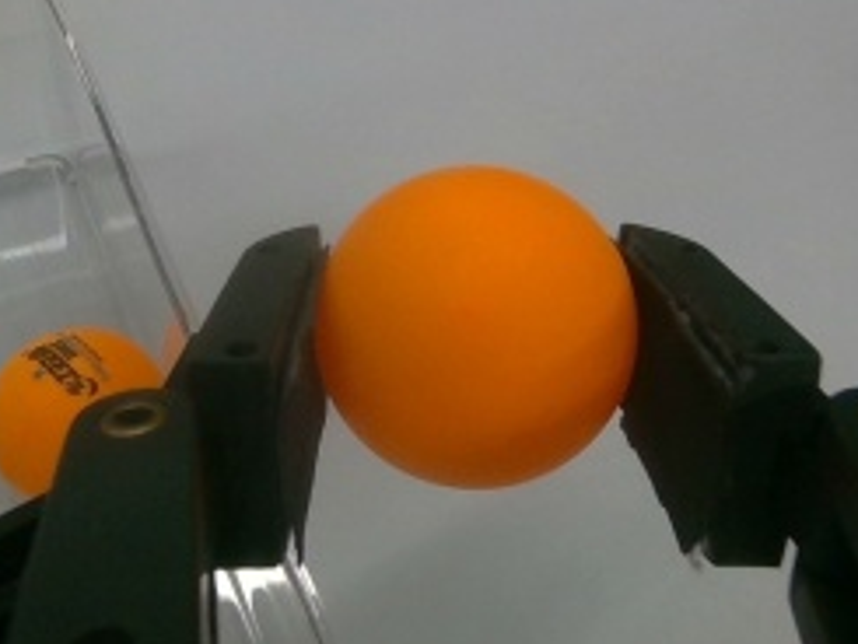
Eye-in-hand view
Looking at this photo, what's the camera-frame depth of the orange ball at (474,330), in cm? approx. 7.1 centimetres
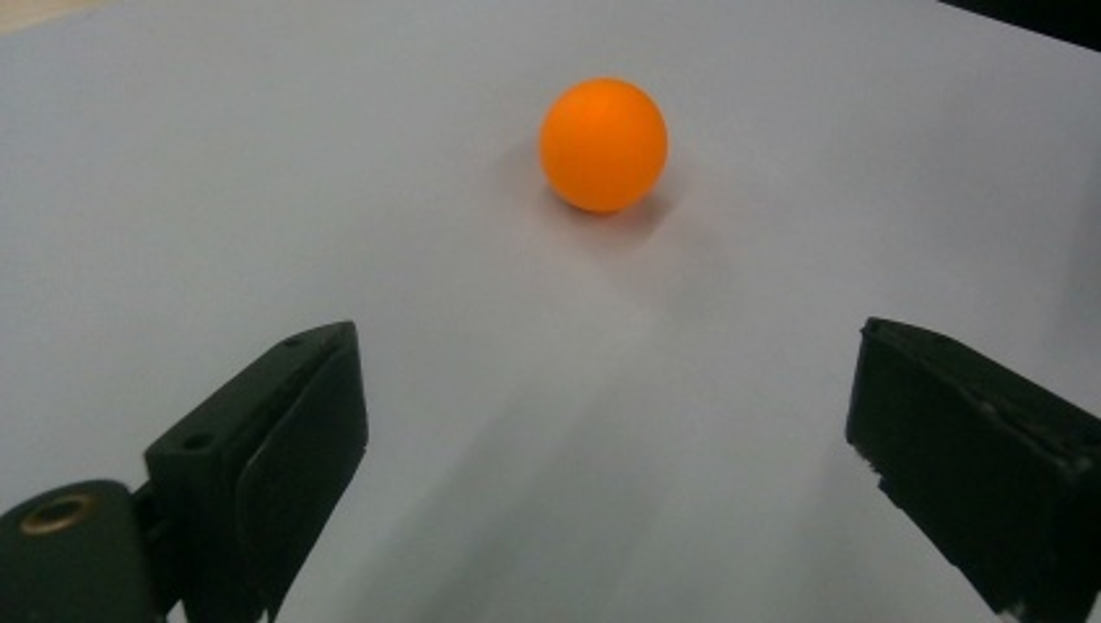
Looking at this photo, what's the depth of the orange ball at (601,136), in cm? approx. 15.9 centimetres
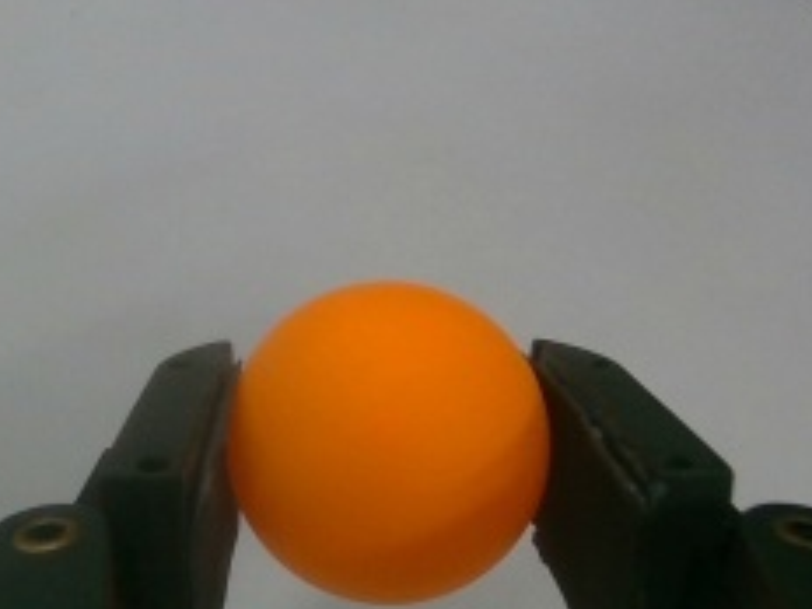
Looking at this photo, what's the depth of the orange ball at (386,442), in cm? approx. 7.2 centimetres
